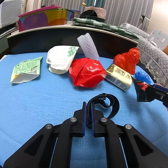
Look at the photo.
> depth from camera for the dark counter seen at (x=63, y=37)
~23.1 cm
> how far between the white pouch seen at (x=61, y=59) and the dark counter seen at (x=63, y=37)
~11.0 cm
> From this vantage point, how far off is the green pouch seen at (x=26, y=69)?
~16.9 cm
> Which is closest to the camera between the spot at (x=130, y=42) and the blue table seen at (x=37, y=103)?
the blue table seen at (x=37, y=103)
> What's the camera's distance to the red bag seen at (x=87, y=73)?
~16.2 cm
